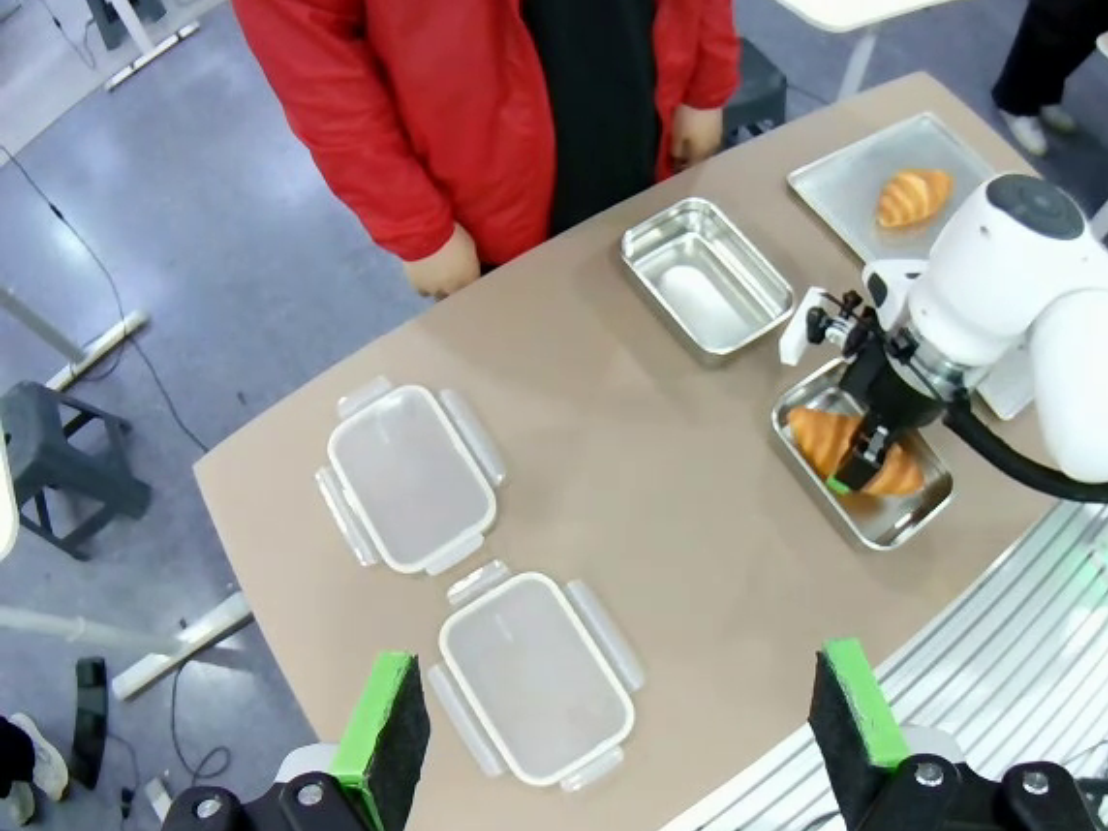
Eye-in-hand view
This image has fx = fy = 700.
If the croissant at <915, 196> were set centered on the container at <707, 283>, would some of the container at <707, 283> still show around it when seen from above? yes
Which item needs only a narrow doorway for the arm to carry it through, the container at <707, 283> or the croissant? the croissant
